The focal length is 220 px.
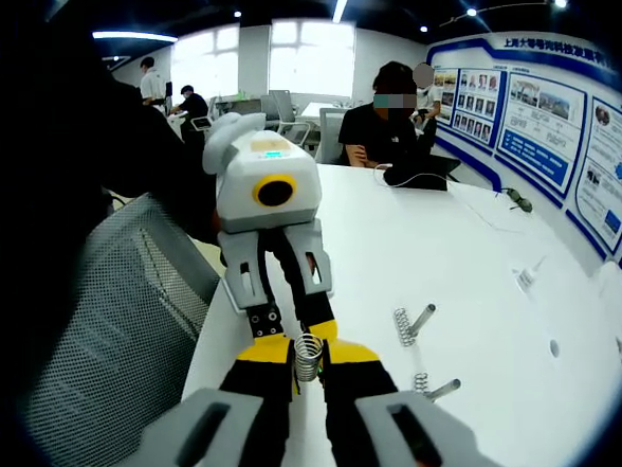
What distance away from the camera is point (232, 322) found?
0.25 metres

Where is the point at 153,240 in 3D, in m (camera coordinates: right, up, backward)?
(-0.192, -0.009, -0.224)

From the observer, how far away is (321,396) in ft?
0.61

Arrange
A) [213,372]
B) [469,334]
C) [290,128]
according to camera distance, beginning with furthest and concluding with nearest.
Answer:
[290,128] → [469,334] → [213,372]

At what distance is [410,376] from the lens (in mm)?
200

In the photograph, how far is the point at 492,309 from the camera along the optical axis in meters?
0.27

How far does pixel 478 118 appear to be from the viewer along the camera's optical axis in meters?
2.10

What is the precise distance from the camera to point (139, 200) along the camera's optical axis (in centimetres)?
20.4

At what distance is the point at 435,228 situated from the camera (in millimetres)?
449

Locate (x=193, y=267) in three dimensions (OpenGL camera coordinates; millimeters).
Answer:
(-164, -47, -277)

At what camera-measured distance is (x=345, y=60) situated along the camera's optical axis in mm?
3389

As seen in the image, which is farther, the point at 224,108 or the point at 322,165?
the point at 224,108

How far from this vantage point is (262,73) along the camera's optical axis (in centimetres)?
358.3

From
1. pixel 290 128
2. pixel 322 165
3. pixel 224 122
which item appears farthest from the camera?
pixel 290 128

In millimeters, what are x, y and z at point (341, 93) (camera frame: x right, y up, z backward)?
(609, 2803, -3822)

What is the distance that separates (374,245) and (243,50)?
4.94 meters

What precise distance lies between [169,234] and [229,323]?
0.14m

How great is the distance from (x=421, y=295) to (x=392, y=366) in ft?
0.42

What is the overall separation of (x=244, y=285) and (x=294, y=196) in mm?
70

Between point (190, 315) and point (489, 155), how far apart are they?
10.573ft

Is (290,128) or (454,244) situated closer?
(454,244)

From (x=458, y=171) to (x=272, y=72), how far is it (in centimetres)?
389.0

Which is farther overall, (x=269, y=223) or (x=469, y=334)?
(x=469, y=334)
